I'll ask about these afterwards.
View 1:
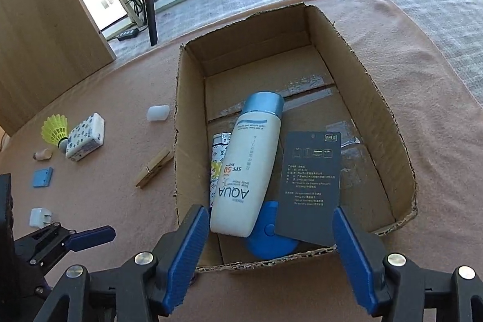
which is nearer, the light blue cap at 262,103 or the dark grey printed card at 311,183 The dark grey printed card
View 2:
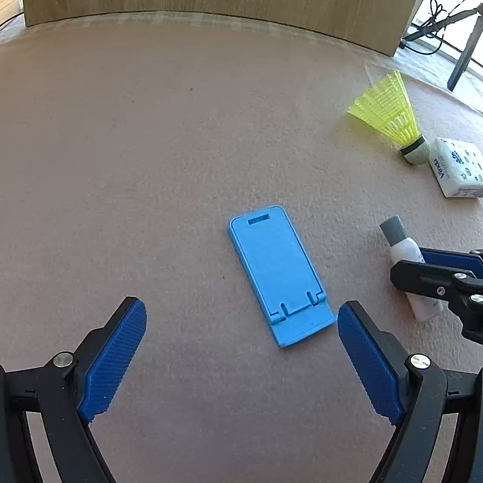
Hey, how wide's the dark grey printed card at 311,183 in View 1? 4.9 centimeters
